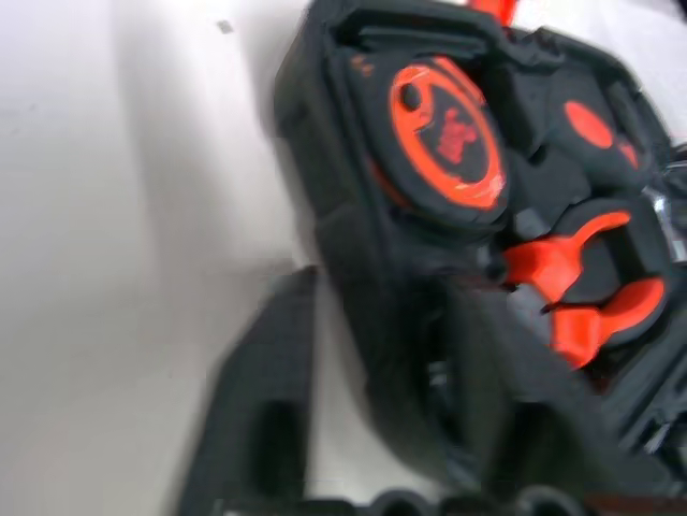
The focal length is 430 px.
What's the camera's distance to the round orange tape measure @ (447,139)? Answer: around 11.5cm
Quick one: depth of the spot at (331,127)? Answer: around 9.6cm
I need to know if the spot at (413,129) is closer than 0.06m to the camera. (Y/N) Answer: N
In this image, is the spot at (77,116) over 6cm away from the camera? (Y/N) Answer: Y
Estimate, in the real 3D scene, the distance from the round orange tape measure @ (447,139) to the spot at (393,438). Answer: around 7.8cm
